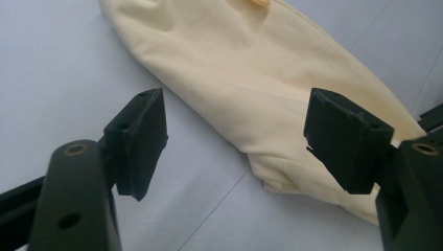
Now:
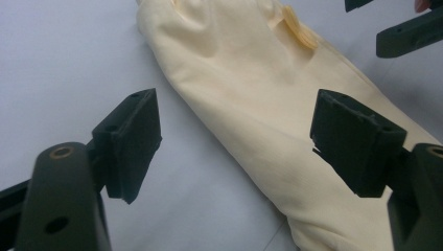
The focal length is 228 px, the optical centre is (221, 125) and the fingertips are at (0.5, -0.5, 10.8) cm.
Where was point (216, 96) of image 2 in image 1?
[178, 64]
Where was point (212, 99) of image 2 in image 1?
[174, 66]
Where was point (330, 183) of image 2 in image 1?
[277, 120]
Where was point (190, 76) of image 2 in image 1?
[152, 48]
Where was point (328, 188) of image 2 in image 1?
[275, 124]
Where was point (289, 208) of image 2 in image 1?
[246, 146]
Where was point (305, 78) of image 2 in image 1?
[262, 38]
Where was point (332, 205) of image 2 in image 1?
[279, 137]
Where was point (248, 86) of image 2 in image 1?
[206, 52]
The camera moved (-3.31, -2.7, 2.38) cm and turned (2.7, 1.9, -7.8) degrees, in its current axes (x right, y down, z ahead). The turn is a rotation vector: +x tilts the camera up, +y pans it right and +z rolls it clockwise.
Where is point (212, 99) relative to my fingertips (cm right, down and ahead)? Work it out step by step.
Match in image 1: (174, 66)
Lens distortion: small
Without the rotation = (174, 66) rotated by (-2.7, -1.9, 7.8) degrees = (174, 71)
Disparity in x = 174 - 212 = -38 px
Pixels from centre = 174 - 221 = -47 px
Depth = (focal length × move right - pixels from centre × move ahead) / disparity = (228 × (-3.31) - (-47) × 2.38) / (-38) = (-754.68 - (-111.86)) / (-38) = -642.82 / (-38) = 16.9 cm
Right of the camera = (x - centre x) × depth / focal length = (212 - 221) × 16.9 / 228 = -0.7 cm
Down from the camera = (y - centre y) × depth / focal length = (99 - 125) × 16.9 / 228 = -1.9 cm
Offset = (right, down, depth) - fingertips = (-0.7, -1.9, 16.9) - (0.5, -0.5, 10.8) = (-1.2, -1.4, 6.1) cm
Would the fingertips close on that exact spot? no
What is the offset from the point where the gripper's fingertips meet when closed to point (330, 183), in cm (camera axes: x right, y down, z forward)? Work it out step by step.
Match in image 1: (277, 120)
Lens distortion: small
Without the rotation = (277, 120) rotated by (-2.7, -1.9, 7.8) degrees = (269, 138)
Disparity in x = 269 - 330 = -61 px
Pixels from centre = 269 - 221 = 48 px
Depth = (focal length × move right - pixels from centre × move ahead) / disparity = (228 × (-3.31) - 48 × 2.38) / (-61) = (-754.68 - 114.24) / (-61) = -868.92 / (-61) = 14.2 cm
Right of the camera = (x - centre x) × depth / focal length = (330 - 221) × 14.2 / 228 = 6.8 cm
Down from the camera = (y - centre y) × depth / focal length = (183 - 125) × 14.2 / 228 = 3.6 cm
Offset = (right, down, depth) - fingertips = (6.8, 3.6, 14.2) - (0.5, -0.5, 10.8) = (6.3, 4.1, 3.4) cm
Would the fingertips close on that exact spot? no
